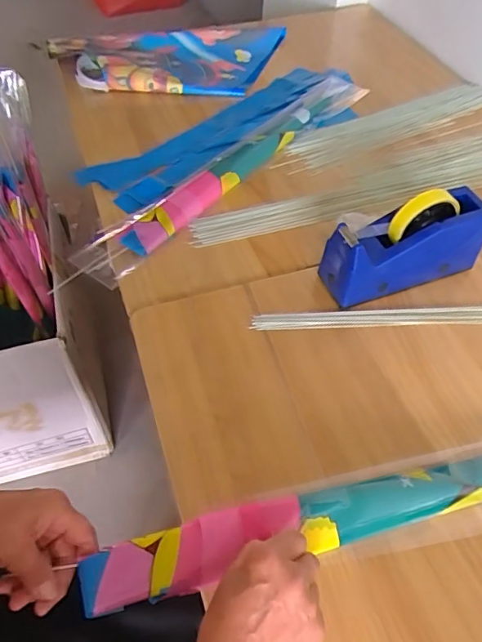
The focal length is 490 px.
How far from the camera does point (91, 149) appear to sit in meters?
1.126

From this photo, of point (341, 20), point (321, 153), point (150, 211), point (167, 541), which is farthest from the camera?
point (341, 20)

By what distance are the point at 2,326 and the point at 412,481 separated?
2.819 ft

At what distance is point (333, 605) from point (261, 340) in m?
0.291

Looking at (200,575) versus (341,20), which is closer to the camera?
(200,575)

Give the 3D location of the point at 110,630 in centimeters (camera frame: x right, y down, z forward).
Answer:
(-11.3, 26.8, 42.3)

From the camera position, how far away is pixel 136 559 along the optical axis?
1.315 ft

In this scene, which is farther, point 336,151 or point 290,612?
point 336,151

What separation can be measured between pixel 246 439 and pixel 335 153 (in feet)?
1.791

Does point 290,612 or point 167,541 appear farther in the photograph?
point 167,541

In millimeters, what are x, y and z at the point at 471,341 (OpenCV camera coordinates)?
(283, 25, 600)

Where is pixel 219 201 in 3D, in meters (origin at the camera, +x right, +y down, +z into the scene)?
(-0.033, -0.184, 0.750)

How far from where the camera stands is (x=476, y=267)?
66.3 cm

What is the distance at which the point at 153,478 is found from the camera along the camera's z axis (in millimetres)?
1034

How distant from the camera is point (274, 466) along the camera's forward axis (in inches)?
19.57

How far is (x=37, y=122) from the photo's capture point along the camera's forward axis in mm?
1464

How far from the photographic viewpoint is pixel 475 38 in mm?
1472

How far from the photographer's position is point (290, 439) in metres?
0.519

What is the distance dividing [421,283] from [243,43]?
2.459ft

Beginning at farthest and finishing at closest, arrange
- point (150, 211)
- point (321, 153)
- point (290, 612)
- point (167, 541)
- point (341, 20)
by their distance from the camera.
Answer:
point (341, 20)
point (321, 153)
point (150, 211)
point (167, 541)
point (290, 612)

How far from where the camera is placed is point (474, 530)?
1.476 feet

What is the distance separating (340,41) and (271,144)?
1.944 feet

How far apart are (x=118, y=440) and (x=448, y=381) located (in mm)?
745
